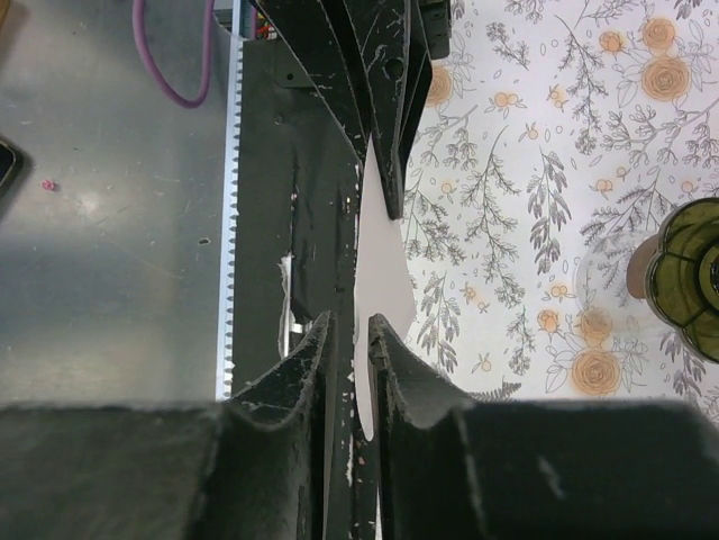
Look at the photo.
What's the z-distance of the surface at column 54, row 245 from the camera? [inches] 16.9 in.
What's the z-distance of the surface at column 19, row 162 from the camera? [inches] 17.2 in.
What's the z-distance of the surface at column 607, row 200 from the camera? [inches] 14.9 in.
